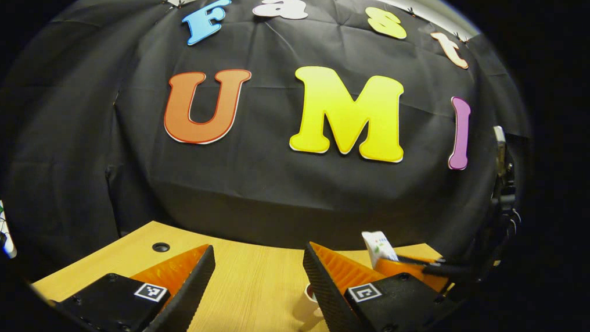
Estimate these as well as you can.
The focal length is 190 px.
- Compute the depth of the desktop at pixel (x=248, y=300) in camera coordinates. Round it.
- 26 cm
- How much distance lies between the spot at (x=132, y=179) and the desktop at pixel (x=248, y=300), point to point? Round it.
- 55 cm
- Estimate the camera's range to the spot at (x=320, y=182). Round it.
- 48 cm
- Find the distance between the spot at (x=392, y=145) and the camera. Round it.
- 48 cm
- I'd like to know the distance between the spot at (x=320, y=182) and the spot at (x=392, y=145). Round it.
- 24 cm
- Please report the distance between the lens and the spot at (x=349, y=225). Round it.
- 49 cm
- Tell me how far into the scene the spot at (x=177, y=95) sits, measured from the camera. Round it.
- 47 cm
